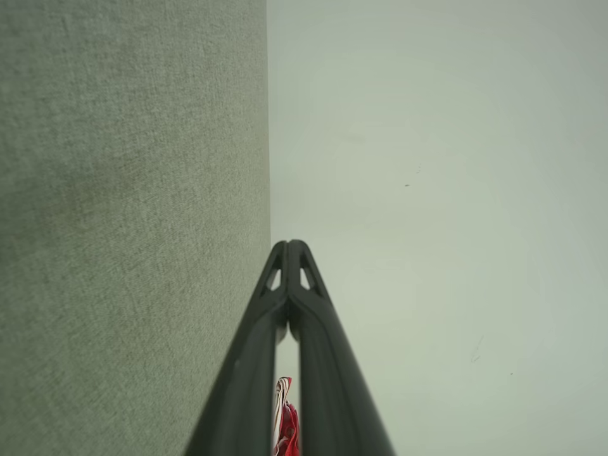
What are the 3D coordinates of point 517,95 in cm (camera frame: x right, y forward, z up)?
(23.9, 35.1, 14.8)

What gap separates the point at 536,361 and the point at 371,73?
1.504 feet

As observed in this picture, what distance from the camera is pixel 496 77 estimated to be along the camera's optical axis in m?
0.345

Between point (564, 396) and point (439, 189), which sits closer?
point (439, 189)

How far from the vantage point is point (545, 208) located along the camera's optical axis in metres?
0.383

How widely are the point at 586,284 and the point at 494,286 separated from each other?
154 mm

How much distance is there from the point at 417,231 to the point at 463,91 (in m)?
0.174

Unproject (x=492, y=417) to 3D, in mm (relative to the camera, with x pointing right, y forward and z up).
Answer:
(295, 497, -298)

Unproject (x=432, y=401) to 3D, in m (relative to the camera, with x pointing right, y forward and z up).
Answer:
(0.208, 0.514, -0.282)

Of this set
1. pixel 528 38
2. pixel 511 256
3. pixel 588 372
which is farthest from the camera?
pixel 588 372

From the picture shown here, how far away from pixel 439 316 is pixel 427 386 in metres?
0.140

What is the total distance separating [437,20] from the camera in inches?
13.52

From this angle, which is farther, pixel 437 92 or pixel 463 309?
pixel 463 309

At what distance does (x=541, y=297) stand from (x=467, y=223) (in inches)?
6.14

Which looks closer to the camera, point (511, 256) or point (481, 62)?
point (481, 62)

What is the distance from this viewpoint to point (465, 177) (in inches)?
15.16

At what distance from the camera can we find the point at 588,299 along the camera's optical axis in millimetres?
452

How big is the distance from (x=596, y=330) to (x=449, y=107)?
1.286 feet

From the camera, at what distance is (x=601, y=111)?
35.8cm

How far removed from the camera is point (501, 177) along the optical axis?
0.375 m

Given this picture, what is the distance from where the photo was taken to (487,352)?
1.501 feet

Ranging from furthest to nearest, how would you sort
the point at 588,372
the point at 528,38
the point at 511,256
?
the point at 588,372
the point at 511,256
the point at 528,38

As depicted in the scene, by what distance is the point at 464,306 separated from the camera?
428 mm
